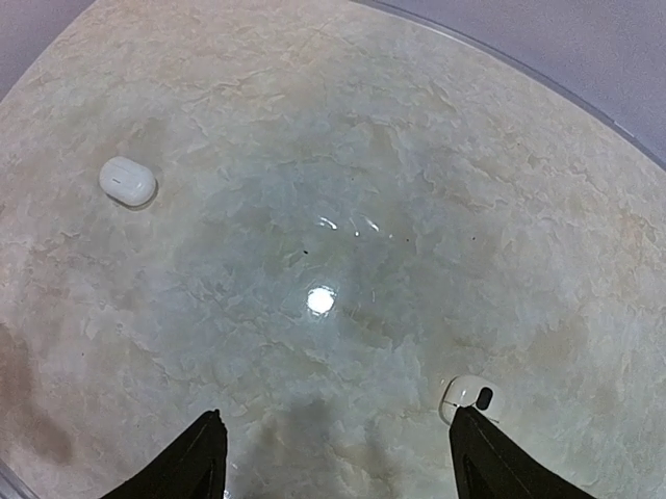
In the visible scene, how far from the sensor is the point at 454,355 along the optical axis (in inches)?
11.00

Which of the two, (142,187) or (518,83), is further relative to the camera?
(518,83)

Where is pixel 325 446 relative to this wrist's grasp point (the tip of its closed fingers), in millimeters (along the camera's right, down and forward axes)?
(-9, 105, 159)

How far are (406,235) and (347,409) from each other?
15.6cm

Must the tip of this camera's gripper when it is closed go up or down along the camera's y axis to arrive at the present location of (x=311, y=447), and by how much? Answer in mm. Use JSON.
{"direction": "down", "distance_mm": 105}

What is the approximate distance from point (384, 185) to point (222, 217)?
0.150 metres

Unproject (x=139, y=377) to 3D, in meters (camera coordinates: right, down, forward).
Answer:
(-0.165, 0.111, 0.257)

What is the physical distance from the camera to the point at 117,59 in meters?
0.362

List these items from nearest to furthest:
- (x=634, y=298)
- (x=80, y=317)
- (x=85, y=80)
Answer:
(x=80, y=317)
(x=634, y=298)
(x=85, y=80)

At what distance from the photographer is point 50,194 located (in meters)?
0.301

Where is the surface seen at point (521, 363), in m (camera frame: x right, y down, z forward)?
(0.169, 0.104, 0.279)

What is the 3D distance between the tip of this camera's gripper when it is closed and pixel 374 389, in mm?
187

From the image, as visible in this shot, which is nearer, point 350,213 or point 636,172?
point 350,213

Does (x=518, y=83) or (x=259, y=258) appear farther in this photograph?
(x=518, y=83)

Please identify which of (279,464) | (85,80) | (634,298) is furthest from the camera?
(85,80)

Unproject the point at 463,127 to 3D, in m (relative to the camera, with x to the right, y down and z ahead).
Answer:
(0.139, -0.130, 0.350)

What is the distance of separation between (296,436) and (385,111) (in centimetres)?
31.7

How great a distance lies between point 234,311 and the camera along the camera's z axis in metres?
0.280

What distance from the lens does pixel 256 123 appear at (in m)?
0.336

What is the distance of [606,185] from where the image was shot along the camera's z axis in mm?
345

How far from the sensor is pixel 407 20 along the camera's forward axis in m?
0.403

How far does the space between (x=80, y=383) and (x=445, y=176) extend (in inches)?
15.67

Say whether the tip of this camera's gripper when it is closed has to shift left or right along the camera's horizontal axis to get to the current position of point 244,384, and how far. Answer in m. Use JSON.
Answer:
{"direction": "left", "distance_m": 0.073}

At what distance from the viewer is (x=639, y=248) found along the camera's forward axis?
0.323m

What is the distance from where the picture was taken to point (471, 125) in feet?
1.154

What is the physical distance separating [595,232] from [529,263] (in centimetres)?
11.1

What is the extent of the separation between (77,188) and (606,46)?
2.142 ft
